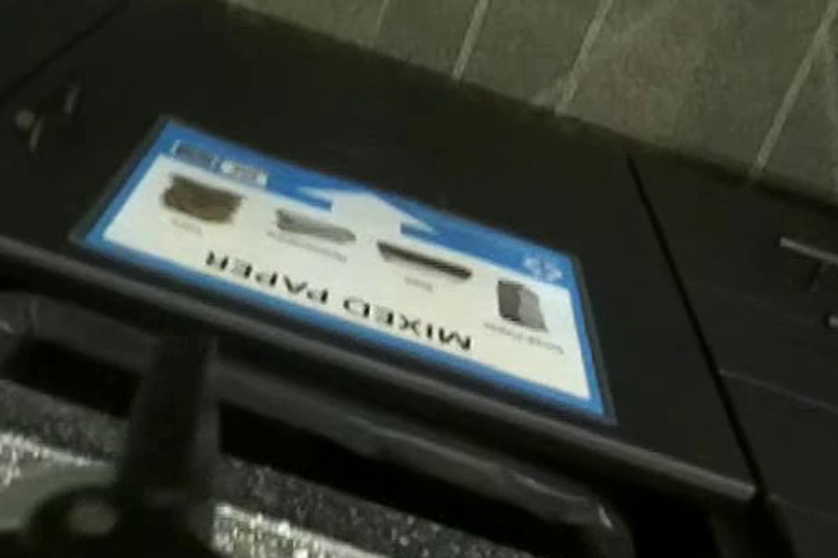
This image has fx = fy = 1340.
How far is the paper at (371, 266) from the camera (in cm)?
76.0
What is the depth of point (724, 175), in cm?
128.9
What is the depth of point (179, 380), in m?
0.145
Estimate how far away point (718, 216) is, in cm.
107.8
